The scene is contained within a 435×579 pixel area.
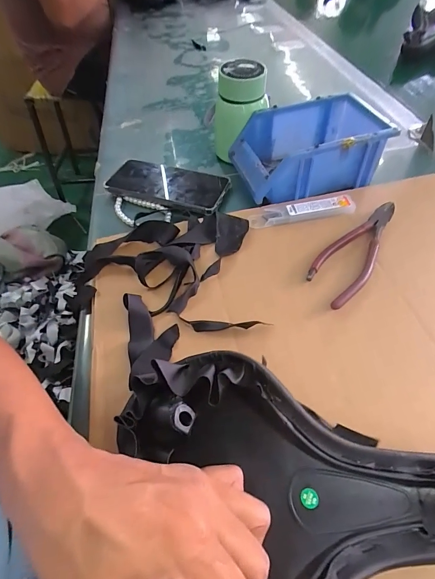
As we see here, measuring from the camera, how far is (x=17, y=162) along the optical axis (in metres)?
2.229

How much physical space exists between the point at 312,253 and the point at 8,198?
1.608m

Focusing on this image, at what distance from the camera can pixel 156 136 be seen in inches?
23.47

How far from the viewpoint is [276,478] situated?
7.74 inches

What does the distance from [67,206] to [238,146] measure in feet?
4.627

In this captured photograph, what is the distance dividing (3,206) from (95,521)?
63.76 inches

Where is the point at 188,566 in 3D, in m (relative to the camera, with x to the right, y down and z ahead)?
(-0.011, 0.111, 0.129)

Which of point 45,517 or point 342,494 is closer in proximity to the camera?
point 45,517

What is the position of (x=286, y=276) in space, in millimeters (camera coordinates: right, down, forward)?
(72, -14, 339)

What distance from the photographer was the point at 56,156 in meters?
2.068

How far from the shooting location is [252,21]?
40.93 inches

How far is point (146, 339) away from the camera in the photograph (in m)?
0.292

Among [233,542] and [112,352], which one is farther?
[112,352]

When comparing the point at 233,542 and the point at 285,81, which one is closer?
the point at 233,542

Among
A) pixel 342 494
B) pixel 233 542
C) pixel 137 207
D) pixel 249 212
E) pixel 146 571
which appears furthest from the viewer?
pixel 137 207

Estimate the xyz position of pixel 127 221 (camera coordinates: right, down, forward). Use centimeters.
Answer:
(-11.7, -8.9, 42.3)

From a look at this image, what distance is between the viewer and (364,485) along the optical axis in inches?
7.61

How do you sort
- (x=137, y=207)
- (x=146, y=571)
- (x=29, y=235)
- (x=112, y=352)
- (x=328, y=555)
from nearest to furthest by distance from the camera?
(x=146, y=571) → (x=328, y=555) → (x=112, y=352) → (x=137, y=207) → (x=29, y=235)

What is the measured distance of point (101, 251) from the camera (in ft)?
1.258

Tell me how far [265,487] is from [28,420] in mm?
141

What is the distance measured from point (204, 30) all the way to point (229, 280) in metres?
1.242

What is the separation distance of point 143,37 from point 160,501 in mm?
1473

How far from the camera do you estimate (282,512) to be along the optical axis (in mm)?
187
